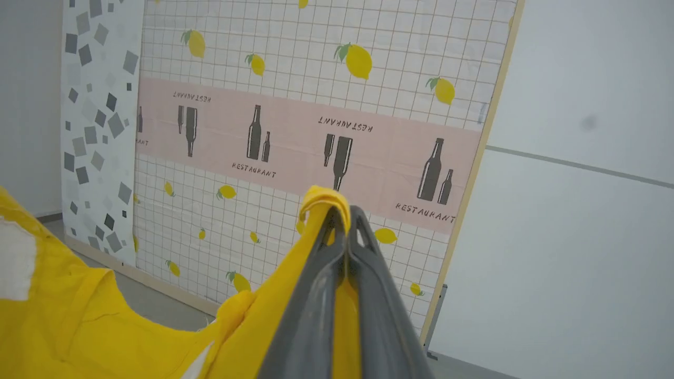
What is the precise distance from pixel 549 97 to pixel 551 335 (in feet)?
2.652

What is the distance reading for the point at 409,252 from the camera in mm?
796

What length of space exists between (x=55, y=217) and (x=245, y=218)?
1556 millimetres

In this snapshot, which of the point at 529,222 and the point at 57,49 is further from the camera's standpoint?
the point at 57,49

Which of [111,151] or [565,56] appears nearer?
[565,56]

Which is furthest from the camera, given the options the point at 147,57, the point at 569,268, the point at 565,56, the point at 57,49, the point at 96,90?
the point at 57,49

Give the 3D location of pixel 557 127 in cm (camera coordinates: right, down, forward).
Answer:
(69.0, -19.1, 79.1)

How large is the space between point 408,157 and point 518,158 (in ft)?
1.274

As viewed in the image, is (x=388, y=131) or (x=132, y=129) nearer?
(x=388, y=131)

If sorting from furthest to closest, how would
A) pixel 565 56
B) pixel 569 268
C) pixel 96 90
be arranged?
pixel 96 90, pixel 569 268, pixel 565 56

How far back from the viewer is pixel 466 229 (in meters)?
0.912

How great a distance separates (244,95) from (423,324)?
94.9cm

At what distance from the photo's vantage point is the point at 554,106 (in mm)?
785

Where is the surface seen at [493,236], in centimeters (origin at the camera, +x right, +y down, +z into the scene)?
(54.1, 16.4, 89.1)

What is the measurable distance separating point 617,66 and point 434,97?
0.571m

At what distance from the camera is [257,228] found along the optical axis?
943 millimetres

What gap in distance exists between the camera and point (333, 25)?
763mm

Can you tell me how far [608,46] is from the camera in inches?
28.32

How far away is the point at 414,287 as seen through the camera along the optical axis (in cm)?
80.5

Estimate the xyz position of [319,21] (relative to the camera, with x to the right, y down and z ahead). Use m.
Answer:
(-0.050, -0.502, 0.773)

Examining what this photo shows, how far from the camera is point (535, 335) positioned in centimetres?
89.6

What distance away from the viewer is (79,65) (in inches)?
42.26

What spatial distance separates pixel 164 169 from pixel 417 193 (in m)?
0.966
